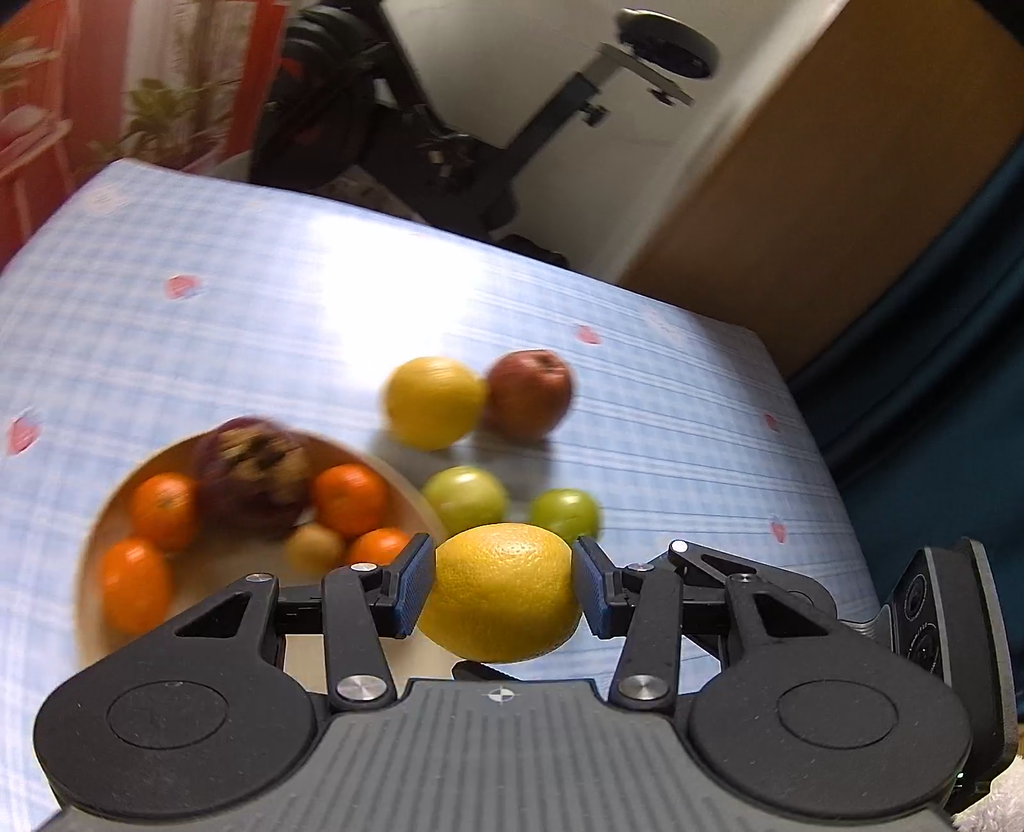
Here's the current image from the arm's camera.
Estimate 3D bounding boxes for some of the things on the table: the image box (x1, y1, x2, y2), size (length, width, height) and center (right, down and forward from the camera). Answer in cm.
- red apple: [484, 349, 573, 442]; [4.7, 4.4, 5.5]; [0.5, -0.7, 31.4] cm

